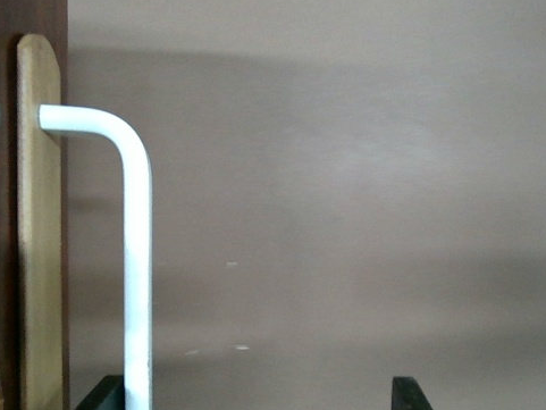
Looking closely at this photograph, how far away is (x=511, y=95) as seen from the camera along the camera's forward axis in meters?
0.31

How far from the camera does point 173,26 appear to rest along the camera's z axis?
287 millimetres

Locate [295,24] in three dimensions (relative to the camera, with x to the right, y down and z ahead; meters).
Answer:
(0.015, -0.117, 0.294)

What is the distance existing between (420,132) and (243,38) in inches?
5.25

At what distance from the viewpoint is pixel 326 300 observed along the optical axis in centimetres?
29.1

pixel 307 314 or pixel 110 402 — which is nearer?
pixel 110 402

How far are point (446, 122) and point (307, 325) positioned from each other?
0.555 feet

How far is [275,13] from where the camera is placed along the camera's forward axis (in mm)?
293

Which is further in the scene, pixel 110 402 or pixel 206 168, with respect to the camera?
pixel 206 168

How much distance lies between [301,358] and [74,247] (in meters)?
0.16

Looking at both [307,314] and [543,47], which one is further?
[543,47]

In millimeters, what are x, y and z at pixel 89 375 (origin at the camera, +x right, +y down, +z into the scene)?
(-116, 108, 275)

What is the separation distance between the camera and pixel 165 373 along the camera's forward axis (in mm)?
280

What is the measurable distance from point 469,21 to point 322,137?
133 millimetres

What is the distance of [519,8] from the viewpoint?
0.31 m

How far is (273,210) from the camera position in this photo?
0.29 metres

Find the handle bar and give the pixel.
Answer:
[136, 298]

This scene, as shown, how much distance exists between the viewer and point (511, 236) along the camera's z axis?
1.002ft
